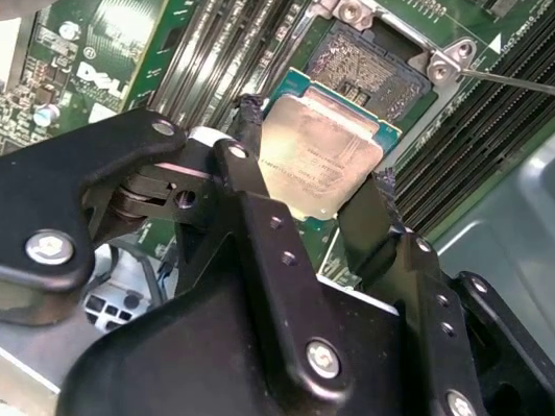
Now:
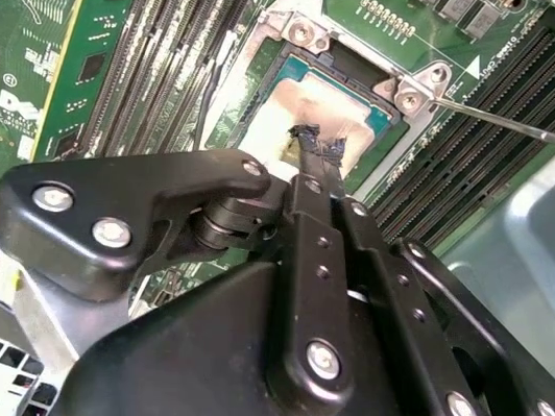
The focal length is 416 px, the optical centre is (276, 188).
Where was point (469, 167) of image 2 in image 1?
[489, 133]
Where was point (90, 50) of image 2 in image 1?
[173, 23]
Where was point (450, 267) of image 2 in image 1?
[469, 225]
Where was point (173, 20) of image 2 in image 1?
[238, 0]
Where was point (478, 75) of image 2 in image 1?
[499, 50]
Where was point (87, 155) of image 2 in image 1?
hidden
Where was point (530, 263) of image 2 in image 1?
[542, 215]
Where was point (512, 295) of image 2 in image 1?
[527, 243]
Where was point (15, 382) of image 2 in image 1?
hidden
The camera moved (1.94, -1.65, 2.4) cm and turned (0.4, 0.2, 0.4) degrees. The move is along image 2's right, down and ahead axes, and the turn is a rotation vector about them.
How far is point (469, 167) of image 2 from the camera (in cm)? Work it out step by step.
Same point in image 1: (489, 133)
Lens distortion: small
Without the rotation = (489, 133) rotated by (-0.4, -0.2, -0.4) degrees = (487, 135)
Parallax in y = 135 - 167 = -32 px
Pixels from centre = 135 - 188 = -53 px
Depth = (focal length * move down - pixels from centre * move ahead) / parallax = (416 * (-1.65) - (-53) * 2.4) / (-32) = (-686.4 - (-127.2)) / (-32) = -559.2 / (-32) = 17.5 cm
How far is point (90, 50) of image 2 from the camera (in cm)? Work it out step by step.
Same point in image 1: (173, 23)
Lens distortion: small
Without the rotation = (173, 23) rotated by (-0.4, -0.2, -0.4) degrees = (171, 27)
Parallax in x = 171 - 90 = 81 px
Pixels from centre = 171 - 276 = -105 px
Depth = (focal length * move right - pixels from centre * move ahead) / parallax = (416 * 1.94 - (-105) * 2.4) / 81 = (807.04 - (-252)) / 81 = 1059.04 / 81 = 13.1 cm
